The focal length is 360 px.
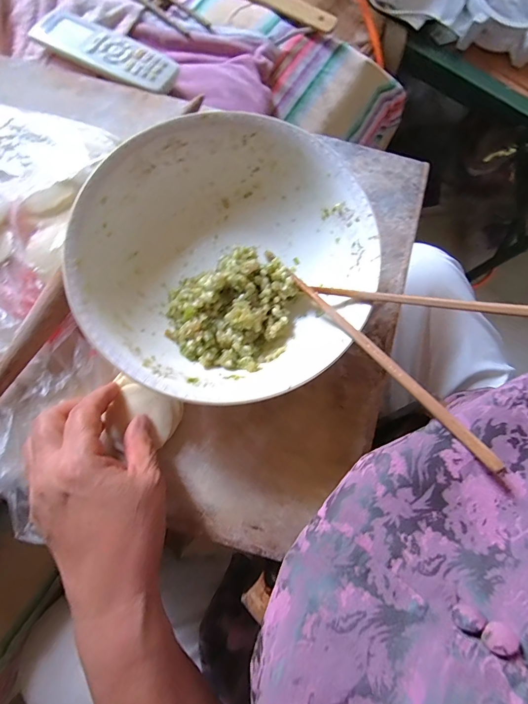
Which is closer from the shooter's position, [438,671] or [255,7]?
[438,671]

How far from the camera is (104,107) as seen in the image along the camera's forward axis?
14.48 inches

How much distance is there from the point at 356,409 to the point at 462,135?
85.9 centimetres

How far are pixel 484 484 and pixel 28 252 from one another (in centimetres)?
36.3

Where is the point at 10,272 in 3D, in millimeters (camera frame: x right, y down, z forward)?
(-218, -68, 312)

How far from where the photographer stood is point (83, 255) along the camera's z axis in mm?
264

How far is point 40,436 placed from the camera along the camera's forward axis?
0.772ft

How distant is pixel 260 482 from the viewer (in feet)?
0.95

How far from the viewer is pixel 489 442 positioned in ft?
0.60

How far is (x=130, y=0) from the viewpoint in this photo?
43.3 centimetres

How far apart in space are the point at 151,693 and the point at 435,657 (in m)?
0.15

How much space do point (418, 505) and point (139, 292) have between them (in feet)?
0.82

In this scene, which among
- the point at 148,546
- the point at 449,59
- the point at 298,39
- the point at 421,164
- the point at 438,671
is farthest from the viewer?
the point at 449,59

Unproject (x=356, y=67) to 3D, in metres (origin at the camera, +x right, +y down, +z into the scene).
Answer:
(0.124, -0.384, 0.490)

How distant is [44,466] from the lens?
221mm

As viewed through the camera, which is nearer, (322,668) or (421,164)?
(322,668)

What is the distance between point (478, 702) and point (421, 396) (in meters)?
0.12

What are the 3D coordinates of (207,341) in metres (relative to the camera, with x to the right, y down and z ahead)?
(-0.044, -0.008, 0.279)

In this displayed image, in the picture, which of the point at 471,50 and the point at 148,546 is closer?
the point at 148,546

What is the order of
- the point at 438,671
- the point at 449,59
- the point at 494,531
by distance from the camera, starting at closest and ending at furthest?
the point at 438,671, the point at 494,531, the point at 449,59

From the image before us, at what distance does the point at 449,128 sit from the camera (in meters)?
0.84

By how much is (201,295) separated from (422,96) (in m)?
0.83

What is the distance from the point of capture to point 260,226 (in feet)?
1.08
